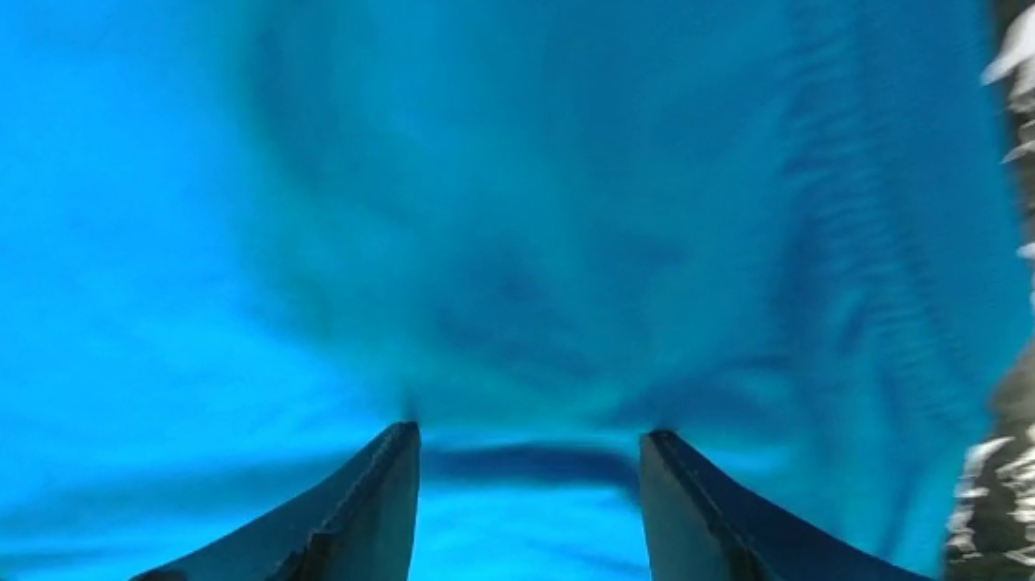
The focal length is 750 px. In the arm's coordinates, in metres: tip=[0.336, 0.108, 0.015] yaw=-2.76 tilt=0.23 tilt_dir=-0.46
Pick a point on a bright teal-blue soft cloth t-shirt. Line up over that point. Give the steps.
Bright teal-blue soft cloth t-shirt: pixel (547, 171)
Where the gripper would land: (531, 418)
Gap right in the image: about 0.003 m
Gap up in the image: about 0.057 m
Image right, in the arm's axes = (cos(yaw), sin(yaw)) = (cos(-2.76), sin(-2.76)) = (-0.928, -0.372)
Image up, in the arm's axes = (-sin(yaw), cos(yaw)) = (0.372, -0.928)
Move = gap right * image right + gap up * image up = 0.003 * (-0.928, -0.372) + 0.057 * (0.372, -0.928) = (0.018, -0.054) m
Goal = tip + move = (0.336, 0.108) + (0.018, -0.054) = (0.354, 0.054) m
Length of the move = sqrt(0.018^2 + (-0.054)^2) = 0.057 m
Lined up before the move (within 0.02 m)? 0.057 >= 0.02, so no
